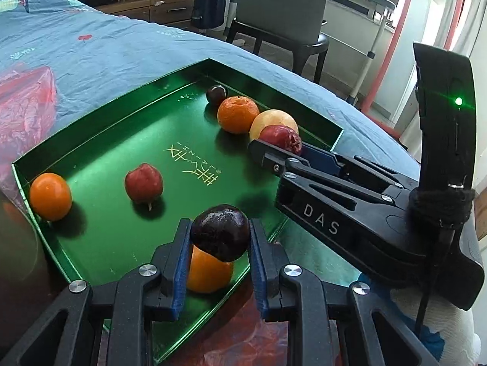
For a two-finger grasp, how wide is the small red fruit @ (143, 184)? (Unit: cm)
3.2cm

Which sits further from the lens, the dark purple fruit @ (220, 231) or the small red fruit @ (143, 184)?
the small red fruit

